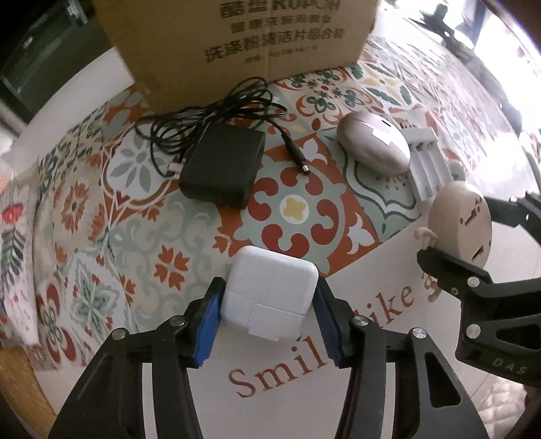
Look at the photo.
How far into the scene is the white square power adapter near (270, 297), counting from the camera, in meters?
0.096
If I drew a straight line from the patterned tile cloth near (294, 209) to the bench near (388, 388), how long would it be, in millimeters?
164
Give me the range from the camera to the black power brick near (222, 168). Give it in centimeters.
11.5
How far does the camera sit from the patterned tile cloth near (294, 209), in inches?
5.4
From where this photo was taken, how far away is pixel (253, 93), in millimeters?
137
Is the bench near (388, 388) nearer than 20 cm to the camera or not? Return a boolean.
True
